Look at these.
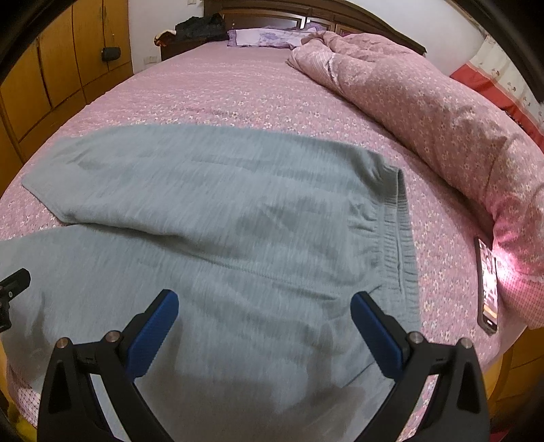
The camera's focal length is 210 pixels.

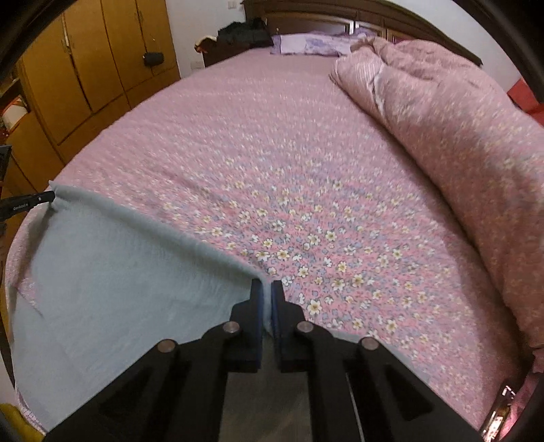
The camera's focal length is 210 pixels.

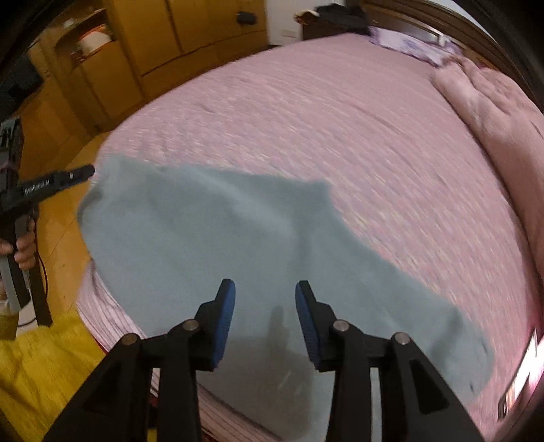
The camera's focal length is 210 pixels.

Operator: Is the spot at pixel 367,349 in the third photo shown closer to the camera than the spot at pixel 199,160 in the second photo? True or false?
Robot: true
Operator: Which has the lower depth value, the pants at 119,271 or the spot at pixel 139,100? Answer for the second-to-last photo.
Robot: the pants at 119,271
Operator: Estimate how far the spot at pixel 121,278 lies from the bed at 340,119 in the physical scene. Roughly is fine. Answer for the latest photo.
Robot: around 38 cm
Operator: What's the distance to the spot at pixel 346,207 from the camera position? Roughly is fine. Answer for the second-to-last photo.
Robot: around 21 cm
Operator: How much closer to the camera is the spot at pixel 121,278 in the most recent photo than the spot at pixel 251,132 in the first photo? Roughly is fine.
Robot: 8 cm
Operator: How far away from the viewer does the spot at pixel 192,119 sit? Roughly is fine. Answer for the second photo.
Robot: around 37 cm
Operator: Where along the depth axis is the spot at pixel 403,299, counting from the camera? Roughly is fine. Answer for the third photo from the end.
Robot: around 15 cm
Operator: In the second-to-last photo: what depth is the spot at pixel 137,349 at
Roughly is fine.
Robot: around 13 cm
